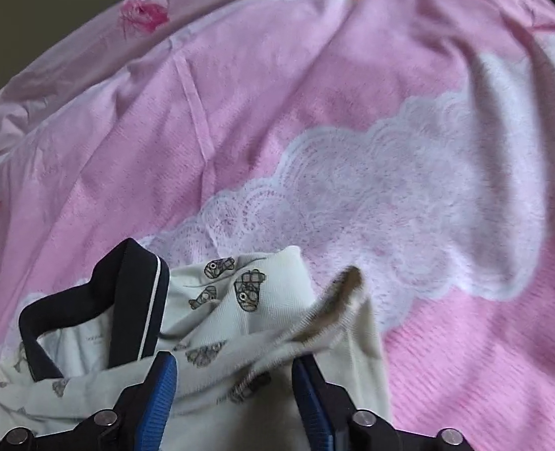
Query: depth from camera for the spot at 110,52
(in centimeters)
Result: 33.9 centimeters.
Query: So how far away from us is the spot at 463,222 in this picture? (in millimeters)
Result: Roughly 154 millimeters.
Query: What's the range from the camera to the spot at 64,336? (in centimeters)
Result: Its depth is about 20.3 centimeters.
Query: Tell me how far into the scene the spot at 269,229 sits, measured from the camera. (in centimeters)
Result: It's roughly 19.5 centimeters from the lens.
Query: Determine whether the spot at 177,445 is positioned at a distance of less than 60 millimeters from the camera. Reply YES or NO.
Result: NO
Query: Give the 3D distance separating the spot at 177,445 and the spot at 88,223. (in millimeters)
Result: ~231 millimeters
